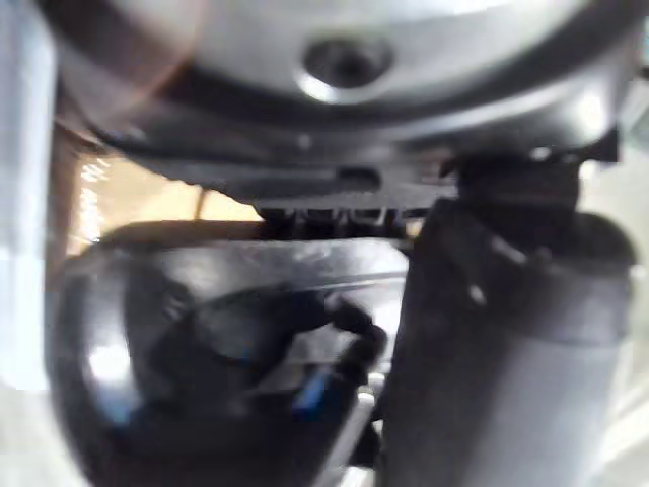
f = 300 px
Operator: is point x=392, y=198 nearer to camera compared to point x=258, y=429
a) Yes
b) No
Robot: a
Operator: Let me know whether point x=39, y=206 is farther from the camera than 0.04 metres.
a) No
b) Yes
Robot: b
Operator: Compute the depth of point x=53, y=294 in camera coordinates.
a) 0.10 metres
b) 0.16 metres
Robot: a
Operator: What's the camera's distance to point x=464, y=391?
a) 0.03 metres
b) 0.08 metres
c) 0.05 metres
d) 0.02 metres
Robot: c
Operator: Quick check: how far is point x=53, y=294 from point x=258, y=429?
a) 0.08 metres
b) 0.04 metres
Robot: a
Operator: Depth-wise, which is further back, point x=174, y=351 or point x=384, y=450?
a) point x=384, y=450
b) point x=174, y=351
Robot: b
